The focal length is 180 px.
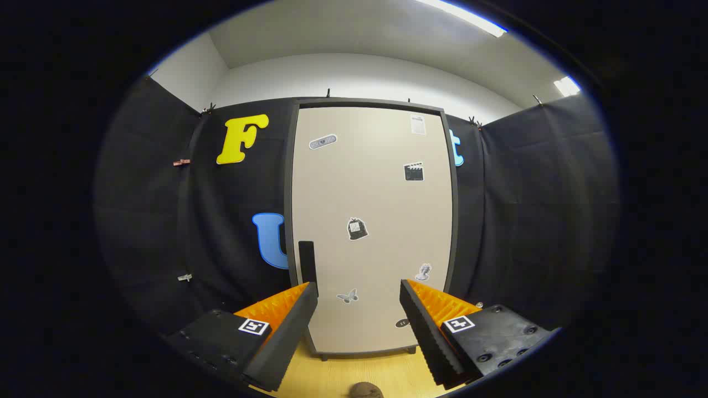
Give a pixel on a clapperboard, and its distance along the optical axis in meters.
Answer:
(414, 171), 0.357 meters

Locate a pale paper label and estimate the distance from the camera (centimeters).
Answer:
[418, 124], 36.7 centimeters

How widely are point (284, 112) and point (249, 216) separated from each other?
0.615 m

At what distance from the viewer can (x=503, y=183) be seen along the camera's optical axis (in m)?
0.805

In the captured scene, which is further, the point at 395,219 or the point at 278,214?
the point at 278,214

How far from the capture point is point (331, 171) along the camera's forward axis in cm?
35.3

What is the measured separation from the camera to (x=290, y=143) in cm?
35.3

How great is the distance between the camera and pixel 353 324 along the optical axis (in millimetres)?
334

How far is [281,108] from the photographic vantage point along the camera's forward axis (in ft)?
2.583

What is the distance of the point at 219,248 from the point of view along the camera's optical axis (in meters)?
0.652

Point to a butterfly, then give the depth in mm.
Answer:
[348, 297], 338 mm

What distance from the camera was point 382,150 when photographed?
1.180ft

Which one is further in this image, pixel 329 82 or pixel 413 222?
pixel 329 82

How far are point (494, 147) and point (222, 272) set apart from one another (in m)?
1.729

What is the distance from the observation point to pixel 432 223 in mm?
351

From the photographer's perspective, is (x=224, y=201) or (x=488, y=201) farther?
(x=488, y=201)

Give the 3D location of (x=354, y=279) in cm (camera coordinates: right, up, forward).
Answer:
(0.1, -19.2, 34.2)

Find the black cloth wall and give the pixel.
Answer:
[531, 221]

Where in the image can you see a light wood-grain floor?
(343, 376)

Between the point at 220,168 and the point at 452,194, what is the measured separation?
3.088 ft

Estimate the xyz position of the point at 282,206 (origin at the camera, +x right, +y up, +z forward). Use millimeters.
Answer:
(-312, -34, 753)

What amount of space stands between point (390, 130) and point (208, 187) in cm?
84.6
